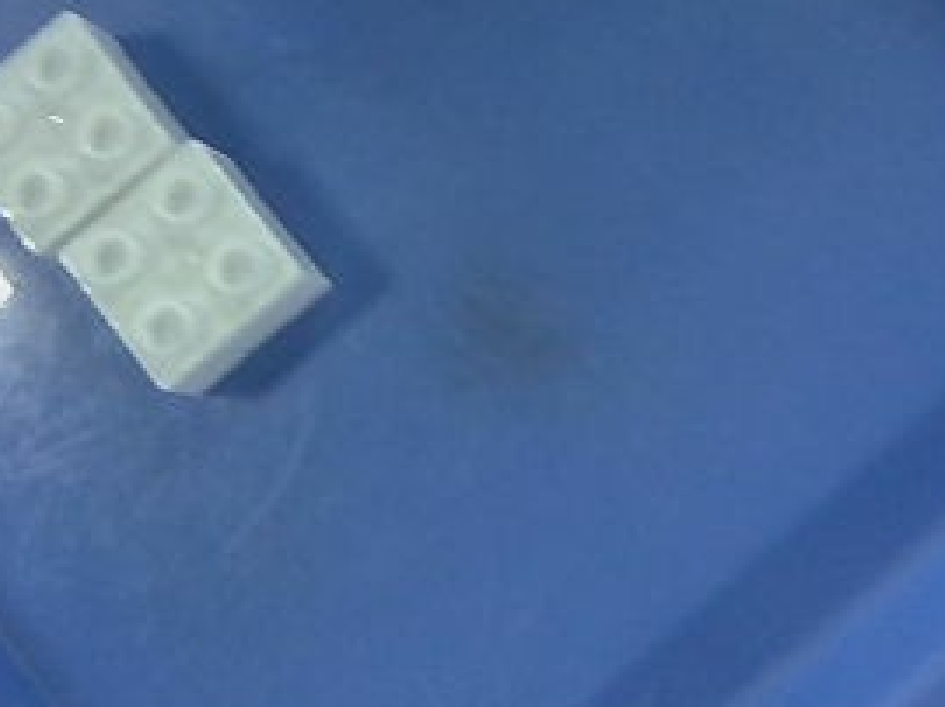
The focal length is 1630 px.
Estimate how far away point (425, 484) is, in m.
0.288
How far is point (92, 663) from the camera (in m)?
0.291
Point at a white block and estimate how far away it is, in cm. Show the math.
Position in the image: (61, 124)
Edge pixels: (4, 64), (114, 195)
Span in the image = √((114 − 4)² + (195 − 64)²) = 171 px
True span ≈ 3.1 cm
Distance from the camera = focal length × true span ÷ span in the image = 1630 × 3.1 ÷ 171 = 29.5 cm
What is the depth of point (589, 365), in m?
0.287
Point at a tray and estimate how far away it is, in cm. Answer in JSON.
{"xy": [862, 208], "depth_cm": 28.5}
